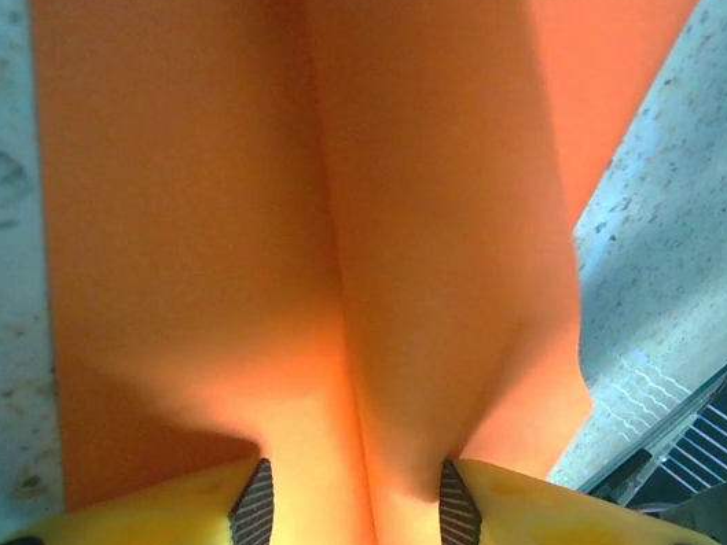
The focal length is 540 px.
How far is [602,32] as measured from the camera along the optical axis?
8.5 cm

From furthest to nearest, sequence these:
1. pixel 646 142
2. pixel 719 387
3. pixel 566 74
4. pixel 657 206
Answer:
1. pixel 719 387
2. pixel 657 206
3. pixel 646 142
4. pixel 566 74

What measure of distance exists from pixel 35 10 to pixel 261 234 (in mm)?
31

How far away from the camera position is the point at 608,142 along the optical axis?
0.107 metres

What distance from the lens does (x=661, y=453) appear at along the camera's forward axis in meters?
0.597

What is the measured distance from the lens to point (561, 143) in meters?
0.094

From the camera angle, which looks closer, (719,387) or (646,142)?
(646,142)

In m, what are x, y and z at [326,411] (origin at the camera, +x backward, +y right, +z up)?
(-0.090, -0.006, -0.024)

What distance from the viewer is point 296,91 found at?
56 millimetres

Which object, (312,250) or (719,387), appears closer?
(312,250)

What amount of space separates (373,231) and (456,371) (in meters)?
0.032

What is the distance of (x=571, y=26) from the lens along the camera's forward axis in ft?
0.257

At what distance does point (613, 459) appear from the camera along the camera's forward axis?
0.398 meters

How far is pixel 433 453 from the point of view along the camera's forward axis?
0.100 metres

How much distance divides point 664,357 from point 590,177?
0.222 metres

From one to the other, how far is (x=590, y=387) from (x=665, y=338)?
72mm

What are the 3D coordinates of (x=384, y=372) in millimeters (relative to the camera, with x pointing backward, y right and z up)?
(-87, 3, -16)

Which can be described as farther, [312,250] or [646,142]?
[646,142]

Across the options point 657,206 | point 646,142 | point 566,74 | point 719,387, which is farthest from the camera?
point 719,387

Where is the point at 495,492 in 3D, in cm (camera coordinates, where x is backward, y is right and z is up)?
(-7.5, 1.9, -3.1)

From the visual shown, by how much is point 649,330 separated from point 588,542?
7.36 inches

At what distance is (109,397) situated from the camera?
62 mm
